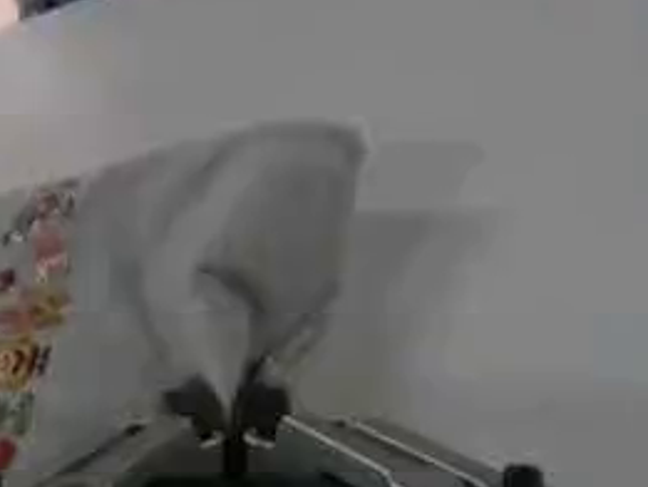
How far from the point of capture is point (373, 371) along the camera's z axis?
237mm

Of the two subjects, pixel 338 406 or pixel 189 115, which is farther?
pixel 189 115

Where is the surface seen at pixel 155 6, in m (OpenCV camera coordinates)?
(-0.106, -0.148, 0.502)

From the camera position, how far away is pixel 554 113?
0.300 meters

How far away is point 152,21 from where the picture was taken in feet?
1.596

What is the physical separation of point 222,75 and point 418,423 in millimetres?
236

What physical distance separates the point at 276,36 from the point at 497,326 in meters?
0.232

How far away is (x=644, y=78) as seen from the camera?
299 mm

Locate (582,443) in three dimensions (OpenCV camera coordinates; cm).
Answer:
(5.9, 4.7, 20.3)

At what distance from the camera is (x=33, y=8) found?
137.1 cm

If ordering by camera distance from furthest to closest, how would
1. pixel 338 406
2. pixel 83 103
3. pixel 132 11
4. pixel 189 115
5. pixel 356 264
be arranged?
pixel 132 11, pixel 83 103, pixel 189 115, pixel 356 264, pixel 338 406

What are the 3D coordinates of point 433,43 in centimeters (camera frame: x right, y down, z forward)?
(4.5, -8.6, 36.3)

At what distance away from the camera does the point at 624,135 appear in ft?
0.919

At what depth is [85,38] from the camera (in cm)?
50.2

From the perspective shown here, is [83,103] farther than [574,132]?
Yes

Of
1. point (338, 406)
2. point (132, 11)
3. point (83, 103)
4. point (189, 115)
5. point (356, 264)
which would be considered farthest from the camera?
point (132, 11)

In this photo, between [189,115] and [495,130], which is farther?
[189,115]

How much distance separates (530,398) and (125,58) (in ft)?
1.069

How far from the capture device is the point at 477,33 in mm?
356

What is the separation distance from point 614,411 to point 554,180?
0.297 feet

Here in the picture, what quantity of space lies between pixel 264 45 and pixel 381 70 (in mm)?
81

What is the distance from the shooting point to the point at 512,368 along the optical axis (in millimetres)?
224

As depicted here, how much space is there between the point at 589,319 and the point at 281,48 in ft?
0.750
